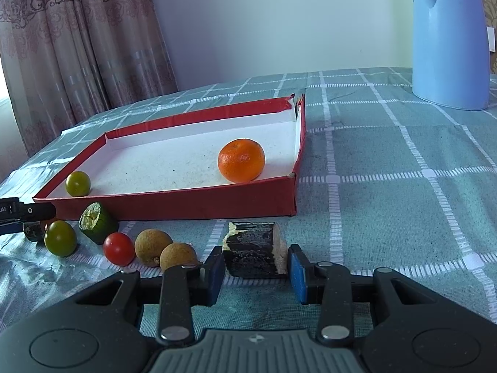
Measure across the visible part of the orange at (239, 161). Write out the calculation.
True size ≈ 4.3 cm
Endpoints: (217, 161), (265, 161)
Apparent size = 265 - 217 = 48 px
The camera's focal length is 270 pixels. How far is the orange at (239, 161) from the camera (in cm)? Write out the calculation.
Depth = focal length · true size / apparent size = 270 · 4.3 / 48 = 24.2 cm
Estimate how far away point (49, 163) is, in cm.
46.7
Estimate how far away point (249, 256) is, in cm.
13.0
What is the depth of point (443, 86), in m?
0.33
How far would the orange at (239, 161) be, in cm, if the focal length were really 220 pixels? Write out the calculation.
Depth = focal length · true size / apparent size = 220 · 4.3 / 48 = 19.7 cm
